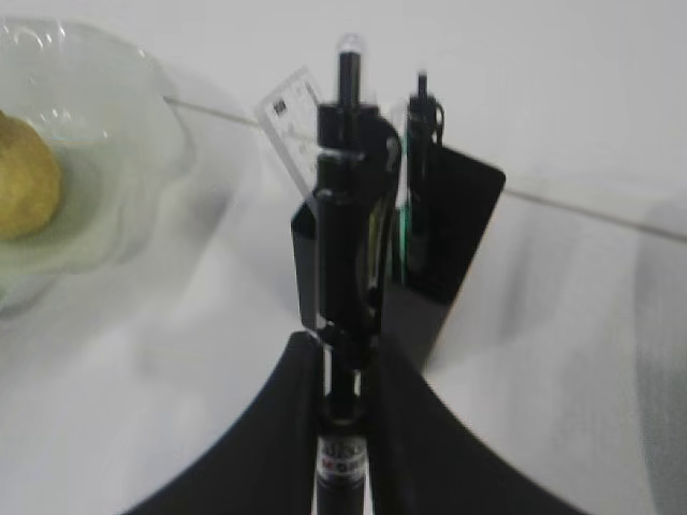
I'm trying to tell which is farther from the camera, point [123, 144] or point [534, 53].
Point [534, 53].
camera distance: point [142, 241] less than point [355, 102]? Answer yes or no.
No.
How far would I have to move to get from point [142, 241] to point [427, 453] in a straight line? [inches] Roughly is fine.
Approx. 12 inches.
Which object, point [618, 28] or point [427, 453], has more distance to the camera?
Point [618, 28].
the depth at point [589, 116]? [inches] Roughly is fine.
Approx. 15 inches.
